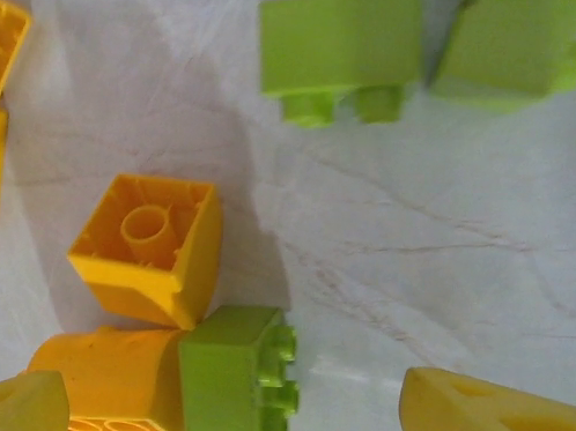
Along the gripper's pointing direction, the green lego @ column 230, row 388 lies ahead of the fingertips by 1.0 cm.
